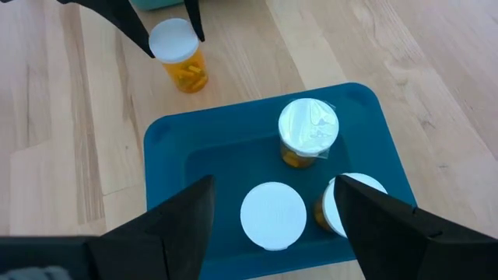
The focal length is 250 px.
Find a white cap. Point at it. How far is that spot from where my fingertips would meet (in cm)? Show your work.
Where the fingertips would meet: at (274, 184), depth ≈ 10.9 cm
White cap: at (274, 208), depth ≈ 17.0 cm
Forward = object depth - fingertip depth = 17.0 - 10.9 = 6.1 cm
Right of the fingertips ≈ 0.6 cm
Down from the fingertips ≈ 2.7 cm
Straight-line distance = sqrt(forward^2 + right^2 + down^2) = sqrt(6.1^2 + 0.6^2 + 2.7^2) = 6.7 cm
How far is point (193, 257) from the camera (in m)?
0.078
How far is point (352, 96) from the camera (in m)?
0.200
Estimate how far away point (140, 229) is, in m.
0.061
